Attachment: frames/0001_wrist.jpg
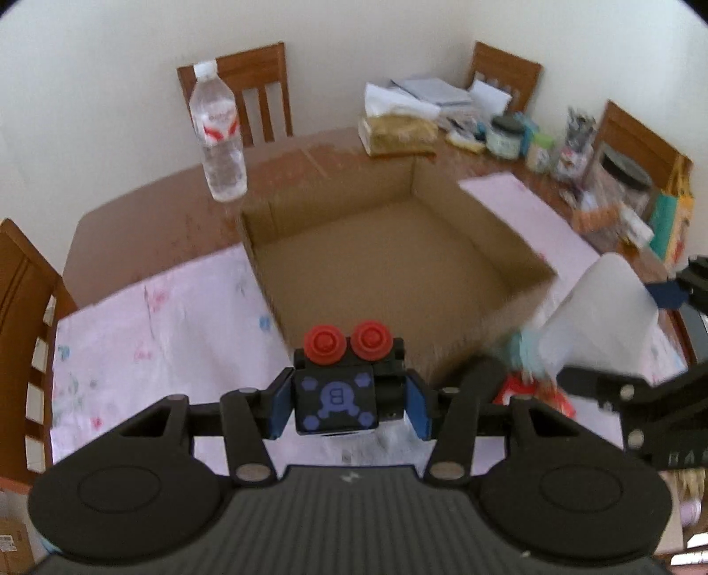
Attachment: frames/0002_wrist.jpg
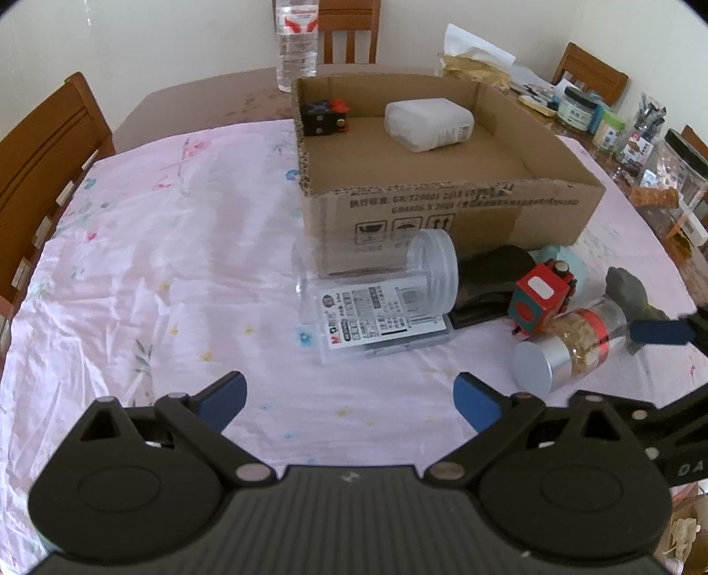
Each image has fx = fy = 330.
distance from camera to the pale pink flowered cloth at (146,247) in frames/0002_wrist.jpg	245 mm.
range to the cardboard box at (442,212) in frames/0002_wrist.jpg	203 mm.
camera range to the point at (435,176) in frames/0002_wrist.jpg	294 mm.
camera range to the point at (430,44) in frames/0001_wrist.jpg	1129 mm.
